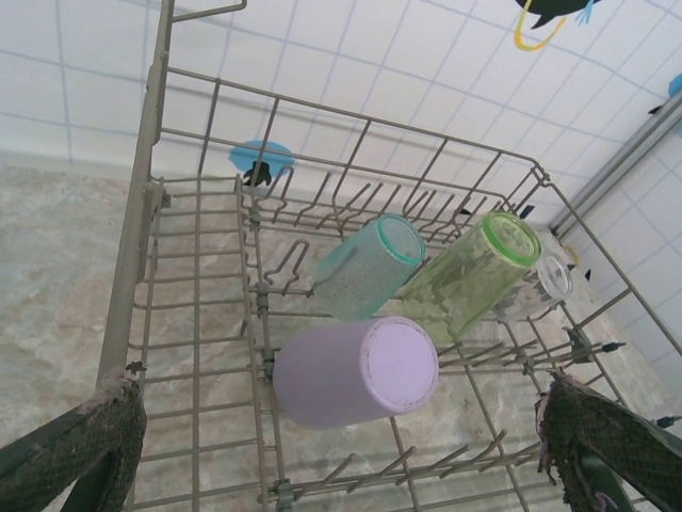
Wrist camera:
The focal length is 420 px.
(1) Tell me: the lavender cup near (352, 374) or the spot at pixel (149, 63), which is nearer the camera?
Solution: lavender cup near (352, 374)
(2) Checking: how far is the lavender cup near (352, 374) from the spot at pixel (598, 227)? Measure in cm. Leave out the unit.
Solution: 74.9
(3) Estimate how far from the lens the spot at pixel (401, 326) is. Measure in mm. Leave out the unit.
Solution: 274
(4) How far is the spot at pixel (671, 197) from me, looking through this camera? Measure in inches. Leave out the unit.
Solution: 27.4
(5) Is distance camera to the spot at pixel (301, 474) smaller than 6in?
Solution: No
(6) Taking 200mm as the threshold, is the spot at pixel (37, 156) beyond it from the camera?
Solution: Yes
